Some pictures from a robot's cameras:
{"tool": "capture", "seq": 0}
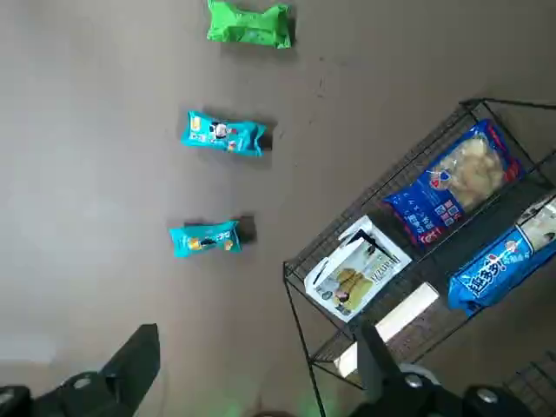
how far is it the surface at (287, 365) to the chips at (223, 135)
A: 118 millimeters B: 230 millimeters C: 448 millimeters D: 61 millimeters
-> C
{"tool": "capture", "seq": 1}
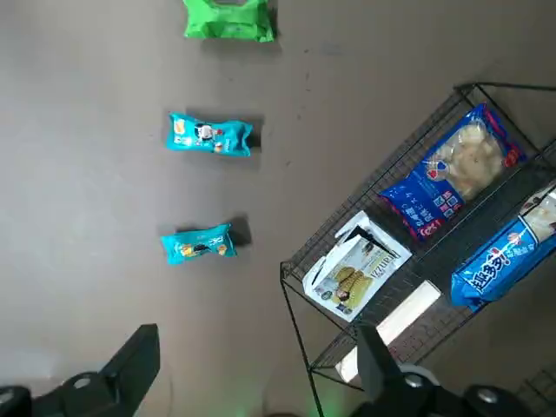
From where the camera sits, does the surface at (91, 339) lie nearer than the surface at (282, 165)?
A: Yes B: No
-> B
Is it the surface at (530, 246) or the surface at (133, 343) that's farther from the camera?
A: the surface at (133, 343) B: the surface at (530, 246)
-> B
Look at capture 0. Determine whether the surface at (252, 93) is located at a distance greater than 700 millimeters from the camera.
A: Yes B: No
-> B
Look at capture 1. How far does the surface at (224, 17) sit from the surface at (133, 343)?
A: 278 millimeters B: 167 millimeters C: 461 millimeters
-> C
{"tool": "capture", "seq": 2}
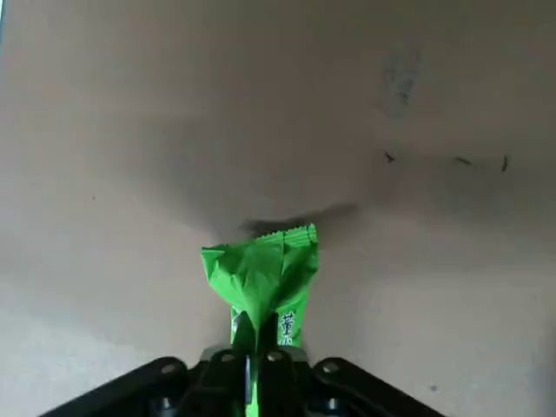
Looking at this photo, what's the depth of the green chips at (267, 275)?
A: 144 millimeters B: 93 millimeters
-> A
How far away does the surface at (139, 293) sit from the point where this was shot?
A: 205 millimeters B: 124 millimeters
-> A
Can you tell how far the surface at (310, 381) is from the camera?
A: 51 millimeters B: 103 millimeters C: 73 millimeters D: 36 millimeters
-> B
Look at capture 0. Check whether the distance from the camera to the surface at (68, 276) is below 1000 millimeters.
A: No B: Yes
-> B
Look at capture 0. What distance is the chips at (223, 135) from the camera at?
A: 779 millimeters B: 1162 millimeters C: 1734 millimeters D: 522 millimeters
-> D
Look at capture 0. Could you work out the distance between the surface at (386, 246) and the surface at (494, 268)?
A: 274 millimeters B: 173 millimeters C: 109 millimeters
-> B
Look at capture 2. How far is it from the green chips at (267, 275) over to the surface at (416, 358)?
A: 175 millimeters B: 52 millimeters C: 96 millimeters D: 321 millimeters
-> C
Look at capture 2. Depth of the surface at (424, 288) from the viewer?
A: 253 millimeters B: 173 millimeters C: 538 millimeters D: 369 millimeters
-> B
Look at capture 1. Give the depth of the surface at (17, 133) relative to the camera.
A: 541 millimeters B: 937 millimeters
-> A
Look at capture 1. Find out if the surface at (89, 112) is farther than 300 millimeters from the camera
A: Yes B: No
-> A
